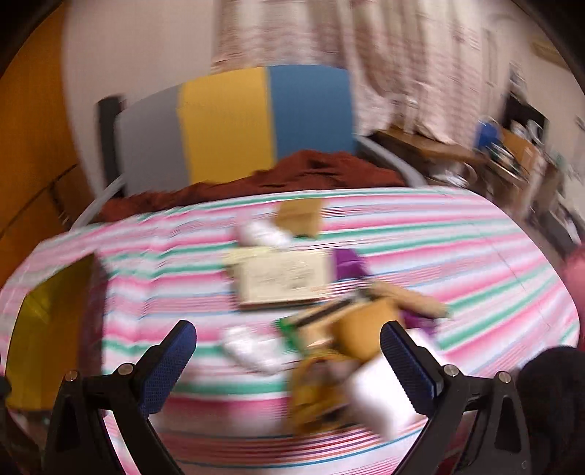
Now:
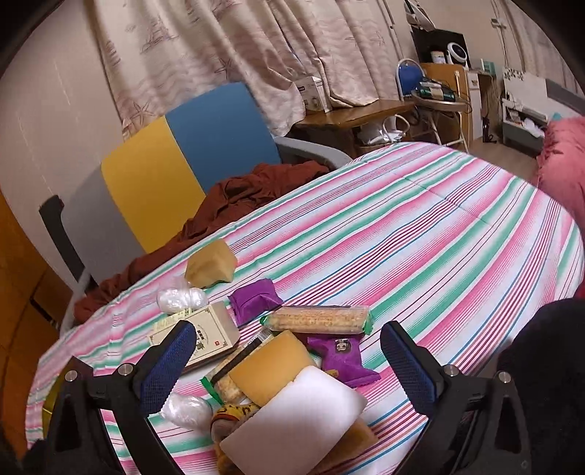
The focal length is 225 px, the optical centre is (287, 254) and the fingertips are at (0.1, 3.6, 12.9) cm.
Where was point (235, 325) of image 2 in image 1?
[325, 279]
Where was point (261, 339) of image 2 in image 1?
[358, 299]
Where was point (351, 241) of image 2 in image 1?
[425, 251]
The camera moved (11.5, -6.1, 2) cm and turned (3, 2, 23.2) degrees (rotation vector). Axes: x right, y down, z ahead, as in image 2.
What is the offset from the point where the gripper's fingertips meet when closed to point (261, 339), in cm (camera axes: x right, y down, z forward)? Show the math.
Match in image 1: (358, 299)
Lens distortion: small
With the camera's turn undone = (358, 299) rotated by (-3, -2, -23.2) degrees = (364, 280)
Disparity in x = 364 - 261 = 103 px
Pixels from centre = 364 - 287 = 77 px
Depth = (focal length · move right - pixels from centre · move ahead) / disparity = (225 · 11.5 - 77 · 2) / 103 = (2587.5 - 154) / 103 = 2433.5 / 103 = 23.6 cm
Right of the camera ≈ -2.9 cm
Down from the camera ≈ 9.5 cm
Offset = (right, down, depth) - fingertips = (-2.9, 9.5, 23.6) - (0.1, 3.6, 12.9) = (-3.0, 5.9, 10.7) cm
Between the fingers? no
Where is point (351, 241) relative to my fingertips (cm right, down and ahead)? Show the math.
Match in image 1: (425, 251)
Lens distortion: too large to triangulate
Depth by eye ≈ 32.3 cm
Right of the camera ≈ 9.4 cm
Down from the camera ≈ -1.9 cm
Offset = (right, down, depth) - fingertips = (9.4, -1.9, 32.3) - (0.1, 3.6, 12.9) = (9.3, -5.5, 19.4) cm
Between the fingers? no
